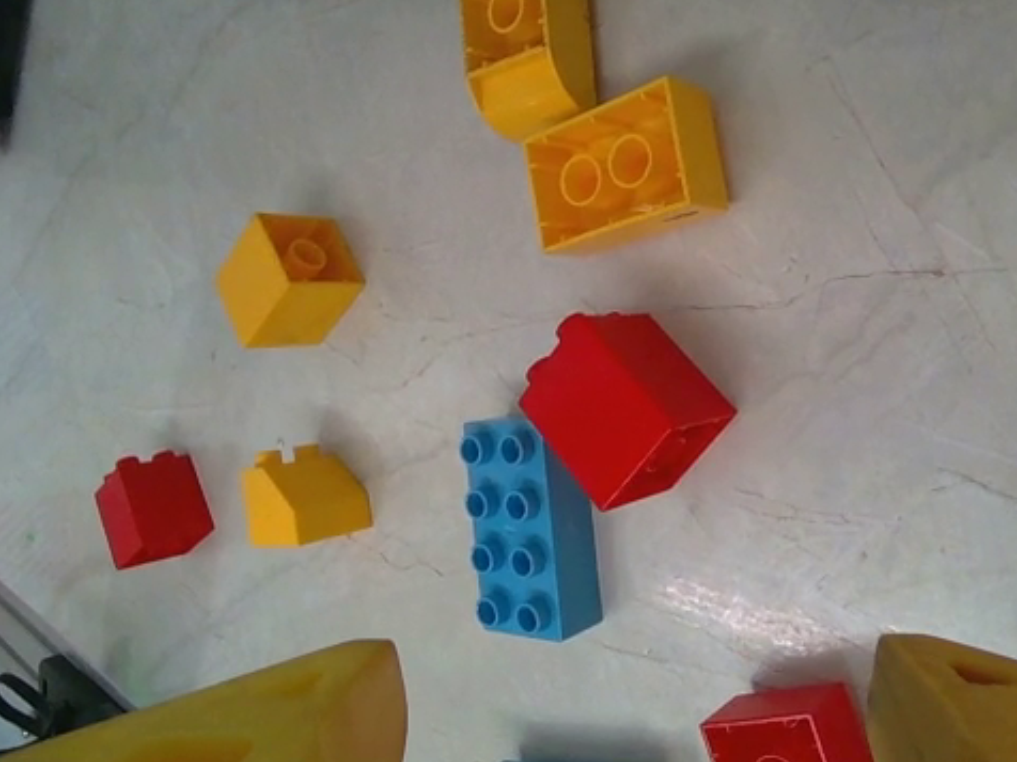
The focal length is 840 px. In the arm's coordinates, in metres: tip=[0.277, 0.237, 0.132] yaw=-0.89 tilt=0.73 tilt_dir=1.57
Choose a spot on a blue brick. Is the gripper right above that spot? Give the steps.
Blue brick: at (528, 526)
Spot straight below the gripper: (932, 506)
Error right in the picture: about -0.108 m
Error up in the picture: about -0.014 m
Picture right, in the arm's axes = (cos(yaw), sin(yaw)) = (cos(-0.89), sin(-0.89)) = (0.629, -0.777)
Picture up, in the arm's axes = (-sin(yaw), cos(yaw)) = (0.777, 0.629)
Move = error right * picture right + error up * picture up = -0.108 * (0.629, -0.777) + (-0.014) * (0.777, 0.629) = (-0.079, 0.075) m
New position = tip + move = (0.277, 0.237) + (-0.079, 0.075) = (0.198, 0.312) m
Distance to move = sqrt((-0.079)^2 + 0.075^2) = 0.109 m
Lined up (within 0.02 m)? 0.109 >= 0.02, so no
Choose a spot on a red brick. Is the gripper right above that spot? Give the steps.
Red brick: at (627, 404)
Spot straight below the gripper: (932, 506)
Error right in the picture: about -0.063 m
Error up in the picture: about 0.023 m
Picture right, in the arm's axes = (cos(yaw), sin(yaw)) = (cos(-0.89), sin(-0.89)) = (0.629, -0.777)
Picture up, in the arm's axes = (-sin(yaw), cos(yaw)) = (0.777, 0.629)
Move = error right * picture right + error up * picture up = -0.063 * (0.629, -0.777) + 0.023 * (0.777, 0.629) = (-0.022, 0.063) m
New position = tip + move = (0.277, 0.237) + (-0.022, 0.063) = (0.255, 0.300) m
Distance to move = sqrt((-0.022)^2 + 0.063^2) = 0.067 m
Lined up (within 0.02 m)? 0.067 >= 0.02, so no
